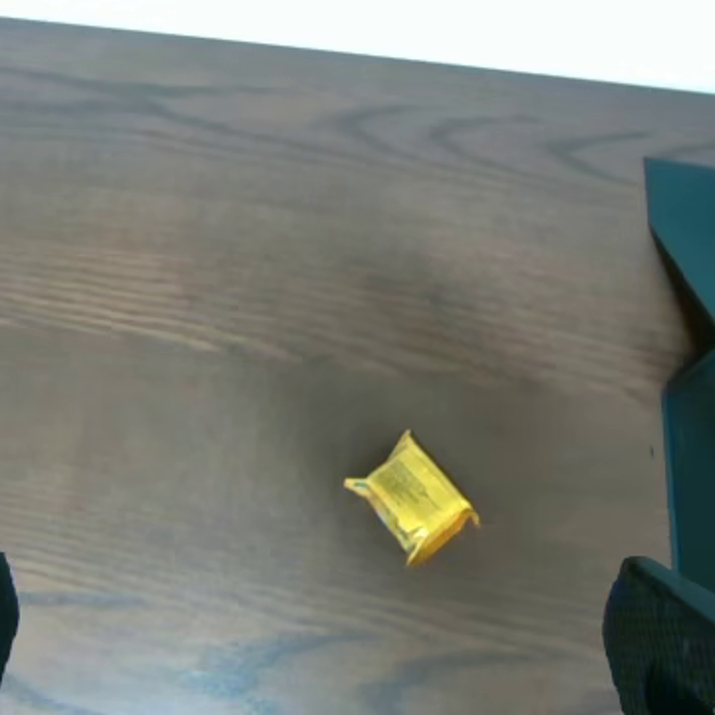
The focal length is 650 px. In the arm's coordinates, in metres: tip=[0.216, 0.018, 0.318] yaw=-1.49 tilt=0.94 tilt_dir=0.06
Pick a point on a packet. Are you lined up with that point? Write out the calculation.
Packet: pixel (410, 493)
Going straight down, the gripper lands at: (286, 670)
Error right in the image ≈ 0.076 m
Error up in the image ≈ 0.102 m
Image right, in the arm's axes = (cos(yaw), sin(yaw)) = (cos(-1.49), sin(-1.49)) = (0.081, -0.997)
Image up, in the arm's axes = (-sin(yaw), cos(yaw)) = (0.997, 0.081)
Move = error right * image right + error up * image up = 0.076 * (0.081, -0.997) + 0.102 * (0.997, 0.081) = (0.108, -0.068) m
Target = tip + move = (0.216, 0.018) + (0.108, -0.068) = (0.324, -0.050) m
Distance to move = sqrt(0.108^2 + (-0.068)^2) = 0.128 m
Lined up (within 0.02 m)? 0.128 >= 0.02, so no
